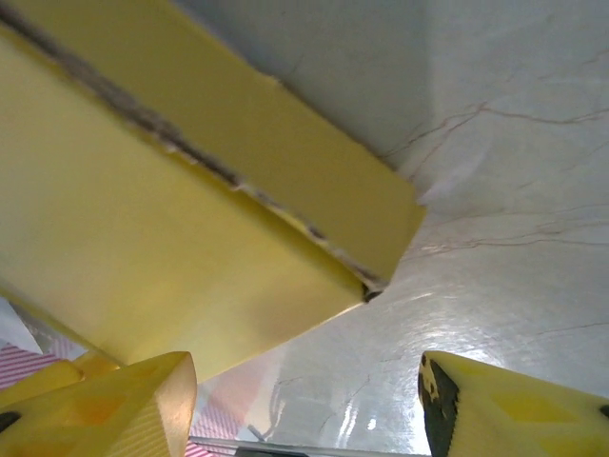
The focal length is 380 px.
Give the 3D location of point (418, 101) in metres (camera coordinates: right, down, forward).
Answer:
(0.024, -0.026, 0.075)

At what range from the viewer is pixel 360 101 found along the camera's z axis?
0.263 ft

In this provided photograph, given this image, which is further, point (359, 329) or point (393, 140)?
point (359, 329)

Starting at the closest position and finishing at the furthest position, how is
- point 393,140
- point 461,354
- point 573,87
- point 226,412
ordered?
point 573,87 → point 393,140 → point 461,354 → point 226,412

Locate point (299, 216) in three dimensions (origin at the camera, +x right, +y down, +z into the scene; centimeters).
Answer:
(0.0, -0.2, 6.5)

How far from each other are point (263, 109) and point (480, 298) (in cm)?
8.2

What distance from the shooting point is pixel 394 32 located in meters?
0.068

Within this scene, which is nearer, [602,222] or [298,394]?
[602,222]

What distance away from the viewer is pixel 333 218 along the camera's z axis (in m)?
0.068

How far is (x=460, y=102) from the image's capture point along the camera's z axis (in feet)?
0.236

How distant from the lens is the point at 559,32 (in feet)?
0.191

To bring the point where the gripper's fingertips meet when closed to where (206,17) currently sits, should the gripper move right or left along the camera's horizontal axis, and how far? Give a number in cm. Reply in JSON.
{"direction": "left", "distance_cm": 2.2}

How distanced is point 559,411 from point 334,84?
7.5cm

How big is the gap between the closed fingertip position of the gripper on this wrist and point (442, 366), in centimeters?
3.2

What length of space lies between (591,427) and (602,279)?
0.142ft

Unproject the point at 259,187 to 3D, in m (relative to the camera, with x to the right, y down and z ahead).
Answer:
(-0.007, -0.007, 0.064)

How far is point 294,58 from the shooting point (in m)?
0.079

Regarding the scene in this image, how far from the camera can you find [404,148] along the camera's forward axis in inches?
3.30

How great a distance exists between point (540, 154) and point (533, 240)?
24 mm

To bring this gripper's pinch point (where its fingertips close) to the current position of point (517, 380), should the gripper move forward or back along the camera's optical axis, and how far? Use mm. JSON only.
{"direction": "back", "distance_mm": 20}

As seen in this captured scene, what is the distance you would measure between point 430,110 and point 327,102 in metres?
0.022

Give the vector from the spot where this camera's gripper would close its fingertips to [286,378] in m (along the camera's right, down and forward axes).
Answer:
(-0.009, 0.055, 0.132)

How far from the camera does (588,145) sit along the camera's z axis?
0.224 ft

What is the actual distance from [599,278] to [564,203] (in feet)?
0.082

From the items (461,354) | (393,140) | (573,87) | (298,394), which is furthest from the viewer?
(298,394)

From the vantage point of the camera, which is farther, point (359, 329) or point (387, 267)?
point (359, 329)

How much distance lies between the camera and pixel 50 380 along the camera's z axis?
0.172 metres
